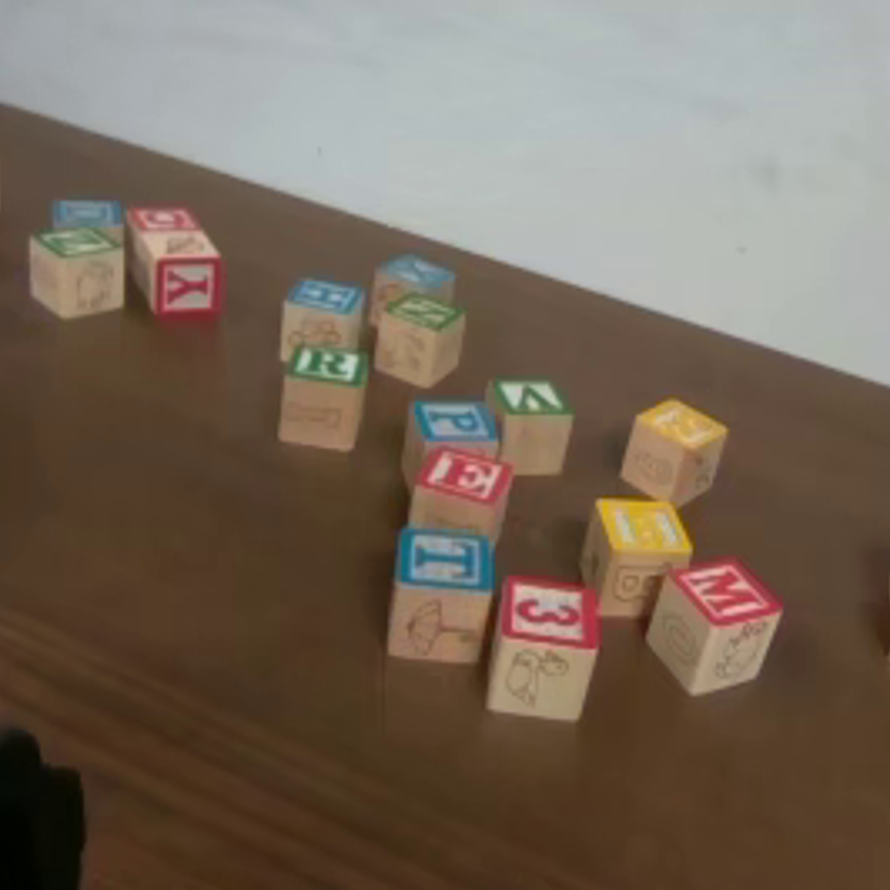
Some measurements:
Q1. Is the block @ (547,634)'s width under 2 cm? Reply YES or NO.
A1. NO

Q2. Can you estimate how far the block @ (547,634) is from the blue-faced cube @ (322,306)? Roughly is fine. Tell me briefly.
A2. Estimated: 22 cm.

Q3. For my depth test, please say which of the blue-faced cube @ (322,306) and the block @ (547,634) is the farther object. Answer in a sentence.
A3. The blue-faced cube is further.

